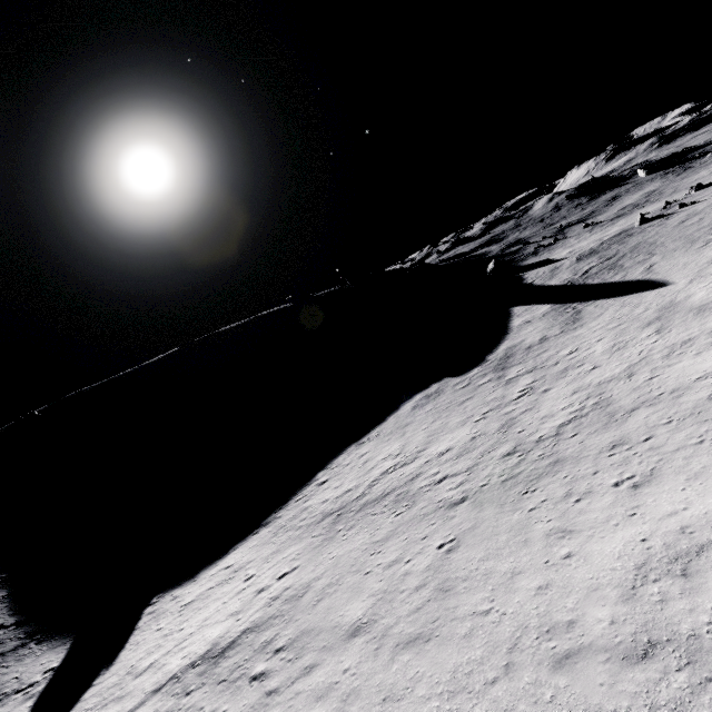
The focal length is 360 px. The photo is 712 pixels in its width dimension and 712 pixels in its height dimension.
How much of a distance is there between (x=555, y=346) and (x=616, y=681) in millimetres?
26504

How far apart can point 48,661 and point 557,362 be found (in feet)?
129

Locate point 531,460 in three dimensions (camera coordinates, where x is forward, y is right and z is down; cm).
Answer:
(1616, 795, 472)

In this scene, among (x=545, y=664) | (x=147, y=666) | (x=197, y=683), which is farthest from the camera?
(x=147, y=666)

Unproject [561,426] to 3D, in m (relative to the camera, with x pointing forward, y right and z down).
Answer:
(17.64, 10.17, 3.50)

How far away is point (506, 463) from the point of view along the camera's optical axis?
1689 cm

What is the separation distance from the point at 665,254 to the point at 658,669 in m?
39.8

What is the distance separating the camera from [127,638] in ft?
70.4

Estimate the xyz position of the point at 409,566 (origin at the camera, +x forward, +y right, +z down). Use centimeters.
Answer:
(1364, 207, 808)

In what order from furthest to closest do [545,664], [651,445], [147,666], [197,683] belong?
[147,666] → [197,683] → [651,445] → [545,664]

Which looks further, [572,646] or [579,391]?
[579,391]

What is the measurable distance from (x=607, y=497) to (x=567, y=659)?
221 inches

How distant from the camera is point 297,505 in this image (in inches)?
1059

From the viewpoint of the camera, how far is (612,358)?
22203mm

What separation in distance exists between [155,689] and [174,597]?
867 cm

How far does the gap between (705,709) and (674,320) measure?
23306 mm

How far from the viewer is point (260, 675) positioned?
12531 millimetres

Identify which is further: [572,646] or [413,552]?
[413,552]

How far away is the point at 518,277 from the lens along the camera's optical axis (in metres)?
59.1

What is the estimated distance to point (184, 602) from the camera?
2234cm

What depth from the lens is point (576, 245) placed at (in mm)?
63875

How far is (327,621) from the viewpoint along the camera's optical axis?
13281mm

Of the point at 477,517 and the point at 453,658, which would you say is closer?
the point at 453,658
